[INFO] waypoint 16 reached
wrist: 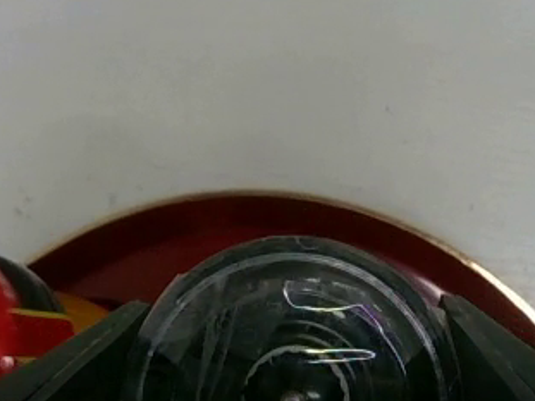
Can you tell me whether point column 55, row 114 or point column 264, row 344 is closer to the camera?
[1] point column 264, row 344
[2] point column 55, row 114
1
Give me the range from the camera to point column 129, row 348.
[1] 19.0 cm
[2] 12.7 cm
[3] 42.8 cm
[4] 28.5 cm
2
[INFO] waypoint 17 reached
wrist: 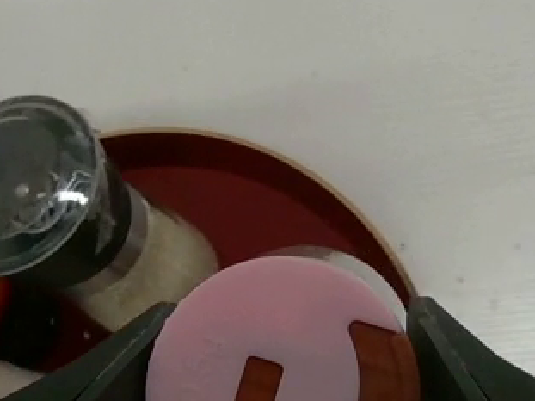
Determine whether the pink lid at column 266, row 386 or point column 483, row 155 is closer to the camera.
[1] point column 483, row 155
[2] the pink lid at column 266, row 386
2
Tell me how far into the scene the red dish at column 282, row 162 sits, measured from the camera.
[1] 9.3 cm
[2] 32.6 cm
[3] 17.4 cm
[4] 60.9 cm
2
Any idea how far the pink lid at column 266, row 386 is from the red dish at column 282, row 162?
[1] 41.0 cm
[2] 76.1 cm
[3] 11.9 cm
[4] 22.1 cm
4
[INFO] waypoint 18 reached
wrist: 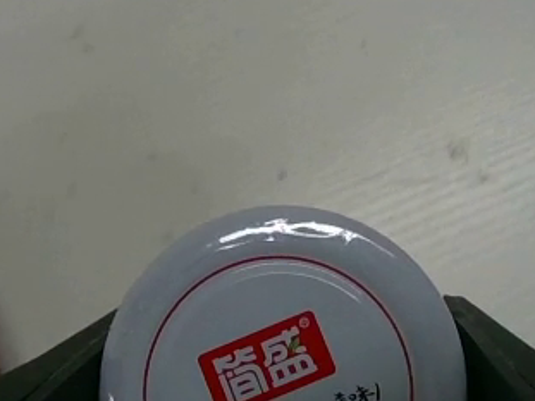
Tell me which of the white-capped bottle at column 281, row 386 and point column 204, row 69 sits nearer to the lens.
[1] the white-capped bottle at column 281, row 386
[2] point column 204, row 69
1
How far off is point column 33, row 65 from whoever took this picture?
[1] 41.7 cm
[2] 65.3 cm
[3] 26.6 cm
3
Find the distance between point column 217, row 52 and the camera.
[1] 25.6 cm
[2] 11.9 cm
1
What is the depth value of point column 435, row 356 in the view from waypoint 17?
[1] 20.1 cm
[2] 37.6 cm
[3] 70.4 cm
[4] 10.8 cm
4
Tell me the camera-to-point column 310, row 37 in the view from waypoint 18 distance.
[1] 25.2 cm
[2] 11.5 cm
1
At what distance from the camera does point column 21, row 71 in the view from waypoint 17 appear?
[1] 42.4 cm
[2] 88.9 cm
1
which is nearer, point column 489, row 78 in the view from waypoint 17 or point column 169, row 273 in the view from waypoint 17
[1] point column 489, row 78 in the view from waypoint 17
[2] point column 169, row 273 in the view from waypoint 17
2
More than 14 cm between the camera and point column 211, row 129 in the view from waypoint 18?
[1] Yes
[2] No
1
